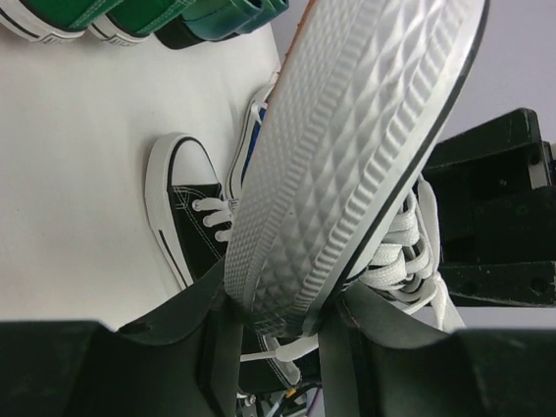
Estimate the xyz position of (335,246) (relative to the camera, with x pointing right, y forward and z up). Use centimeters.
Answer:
(1.2, 8.0, -0.8)

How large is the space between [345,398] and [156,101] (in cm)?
36.5

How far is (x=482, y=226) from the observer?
8.64 inches

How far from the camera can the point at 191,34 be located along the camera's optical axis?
0.388 metres

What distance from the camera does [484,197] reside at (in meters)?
0.223

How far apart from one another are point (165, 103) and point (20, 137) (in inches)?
6.10

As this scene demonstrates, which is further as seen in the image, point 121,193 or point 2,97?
point 121,193

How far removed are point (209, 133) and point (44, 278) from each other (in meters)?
0.243

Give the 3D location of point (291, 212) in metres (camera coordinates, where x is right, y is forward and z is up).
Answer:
(0.003, 0.079, -0.001)

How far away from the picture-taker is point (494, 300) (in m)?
0.194

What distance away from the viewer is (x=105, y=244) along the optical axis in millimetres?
296

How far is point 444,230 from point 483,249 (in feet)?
0.085

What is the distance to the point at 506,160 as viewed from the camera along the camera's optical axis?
21.6cm

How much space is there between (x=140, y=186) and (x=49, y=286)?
0.115m

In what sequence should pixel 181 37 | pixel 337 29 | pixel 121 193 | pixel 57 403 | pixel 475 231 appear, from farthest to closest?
pixel 181 37 → pixel 121 193 → pixel 475 231 → pixel 337 29 → pixel 57 403

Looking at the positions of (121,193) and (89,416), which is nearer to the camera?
(89,416)

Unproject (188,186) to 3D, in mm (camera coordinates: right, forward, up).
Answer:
(-78, 336, 19)

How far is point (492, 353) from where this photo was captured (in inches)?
1.27

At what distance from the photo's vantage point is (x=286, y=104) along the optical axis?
0.076 metres

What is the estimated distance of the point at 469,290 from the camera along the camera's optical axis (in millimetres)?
203

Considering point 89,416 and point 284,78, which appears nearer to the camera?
point 89,416

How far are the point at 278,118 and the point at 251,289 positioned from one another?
42 mm

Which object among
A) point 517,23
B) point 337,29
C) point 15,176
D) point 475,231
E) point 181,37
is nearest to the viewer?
point 337,29
